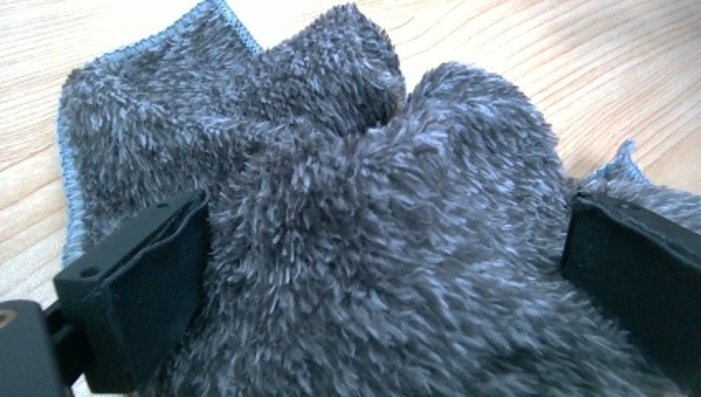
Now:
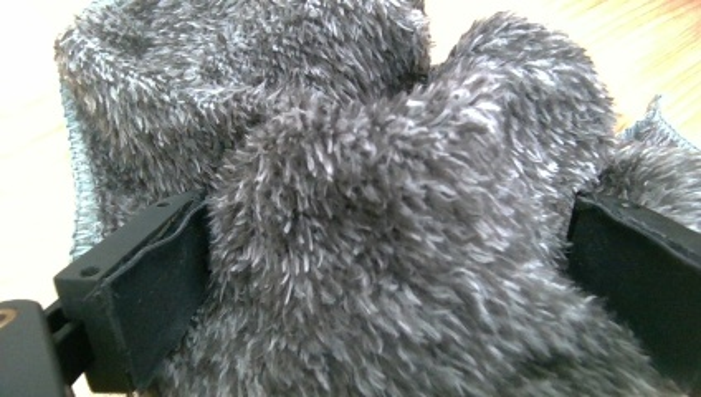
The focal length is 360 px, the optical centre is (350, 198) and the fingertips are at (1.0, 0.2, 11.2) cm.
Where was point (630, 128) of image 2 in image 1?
[601, 170]
